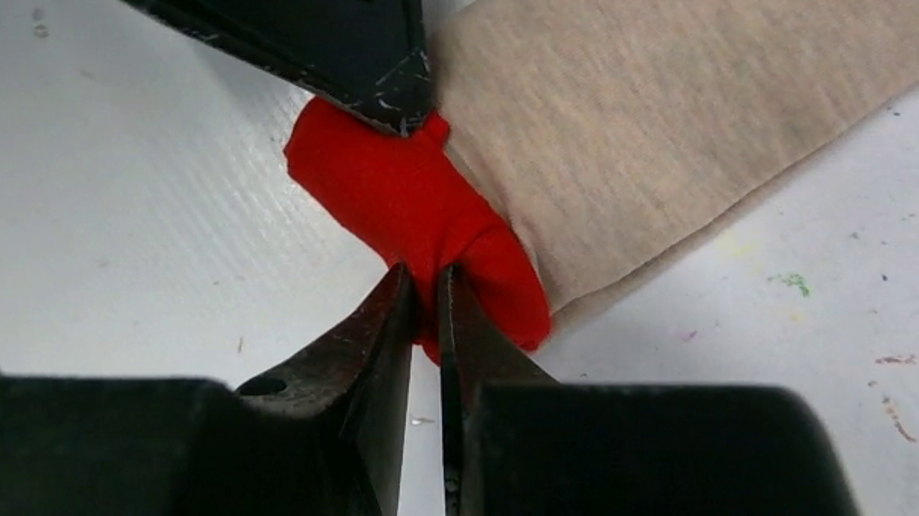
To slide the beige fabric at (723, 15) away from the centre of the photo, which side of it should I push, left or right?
left
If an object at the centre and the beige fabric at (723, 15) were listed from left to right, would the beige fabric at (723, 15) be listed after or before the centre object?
after
